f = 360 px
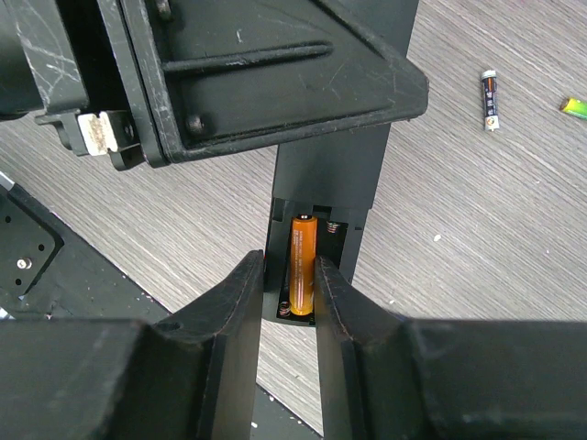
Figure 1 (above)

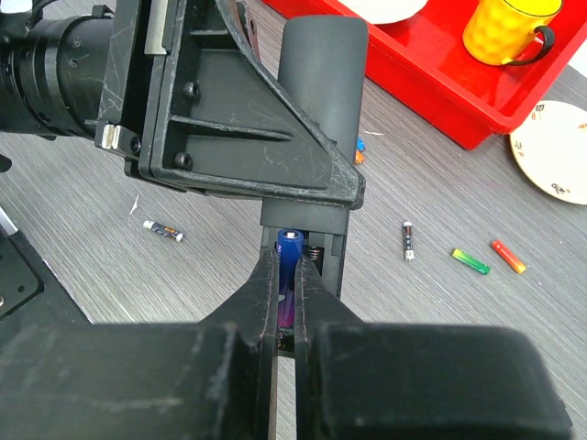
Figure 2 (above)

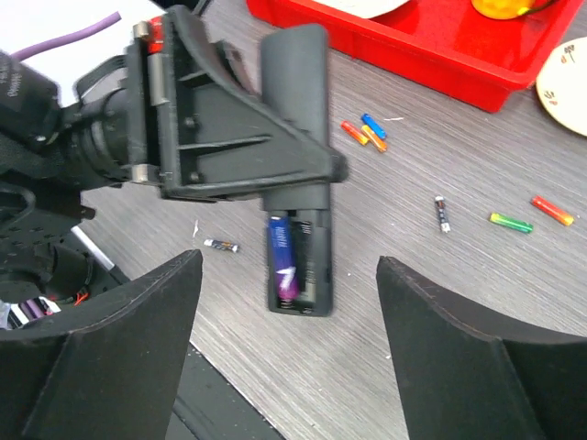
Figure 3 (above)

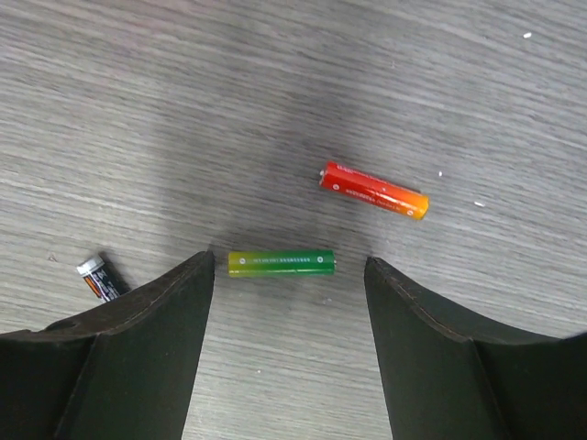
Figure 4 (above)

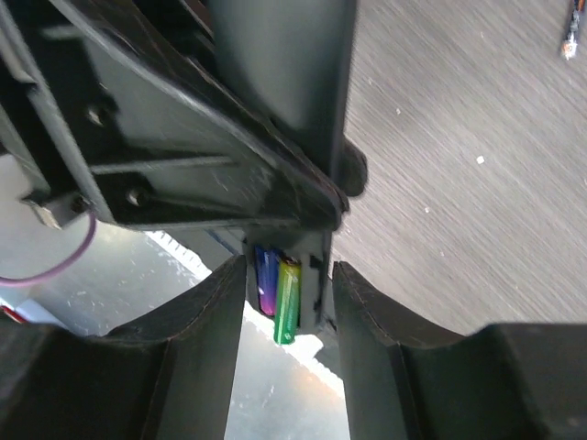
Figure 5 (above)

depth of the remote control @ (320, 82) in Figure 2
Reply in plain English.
The remote control @ (320, 82) in Figure 2 appears at a camera distance of 15.1 cm.
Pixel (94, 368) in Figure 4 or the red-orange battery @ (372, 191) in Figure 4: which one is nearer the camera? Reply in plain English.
The nearer to the camera, of pixel (94, 368) in Figure 4 and the red-orange battery @ (372, 191) in Figure 4, is pixel (94, 368) in Figure 4.
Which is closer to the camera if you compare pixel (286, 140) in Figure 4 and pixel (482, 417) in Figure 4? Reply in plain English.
Between pixel (286, 140) in Figure 4 and pixel (482, 417) in Figure 4, the one closer to the camera is pixel (482, 417) in Figure 4.
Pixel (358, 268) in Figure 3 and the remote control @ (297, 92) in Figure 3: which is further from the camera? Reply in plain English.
Looking at pixel (358, 268) in Figure 3 and the remote control @ (297, 92) in Figure 3, the one further back is pixel (358, 268) in Figure 3.
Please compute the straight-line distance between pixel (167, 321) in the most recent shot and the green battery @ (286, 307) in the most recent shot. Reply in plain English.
The distance from pixel (167, 321) in the most recent shot to the green battery @ (286, 307) in the most recent shot is 7.8 cm.
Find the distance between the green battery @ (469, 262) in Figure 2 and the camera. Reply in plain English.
From where the picture was taken, the green battery @ (469, 262) in Figure 2 is about 38.8 cm away.
